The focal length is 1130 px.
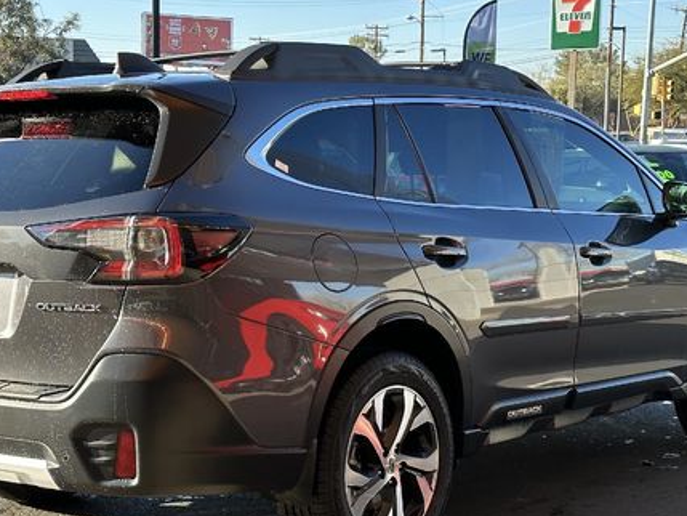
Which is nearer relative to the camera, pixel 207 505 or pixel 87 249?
pixel 87 249

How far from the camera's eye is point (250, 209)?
3634 mm

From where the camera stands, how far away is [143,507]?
4939 millimetres

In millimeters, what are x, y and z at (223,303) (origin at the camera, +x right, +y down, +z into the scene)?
(-374, 142, 3492)

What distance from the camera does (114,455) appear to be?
11.2ft

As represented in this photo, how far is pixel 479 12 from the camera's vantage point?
2079cm

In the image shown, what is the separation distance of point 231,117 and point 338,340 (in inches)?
32.8

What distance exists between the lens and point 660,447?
6.28m

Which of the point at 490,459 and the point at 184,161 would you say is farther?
the point at 490,459

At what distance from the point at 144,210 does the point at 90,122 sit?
1.89 ft

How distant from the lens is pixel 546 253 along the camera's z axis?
15.7 ft

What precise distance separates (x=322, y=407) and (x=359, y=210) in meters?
0.72

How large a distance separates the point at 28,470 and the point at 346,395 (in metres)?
1.11

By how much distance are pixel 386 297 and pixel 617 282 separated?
1604 millimetres

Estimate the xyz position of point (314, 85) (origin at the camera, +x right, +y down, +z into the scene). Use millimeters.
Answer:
(-108, -638, 4193)

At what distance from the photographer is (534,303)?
469 cm

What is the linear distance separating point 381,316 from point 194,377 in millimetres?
811

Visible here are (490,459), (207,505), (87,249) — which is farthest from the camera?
(490,459)

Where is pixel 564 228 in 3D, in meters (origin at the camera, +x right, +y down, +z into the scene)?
(0.96, -0.13, 4.95)

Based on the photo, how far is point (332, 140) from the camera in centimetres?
415

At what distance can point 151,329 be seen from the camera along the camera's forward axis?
11.1 feet

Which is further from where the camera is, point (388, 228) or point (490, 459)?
point (490, 459)

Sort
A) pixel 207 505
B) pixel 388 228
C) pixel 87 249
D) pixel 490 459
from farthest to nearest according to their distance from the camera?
pixel 490 459 > pixel 207 505 > pixel 388 228 > pixel 87 249
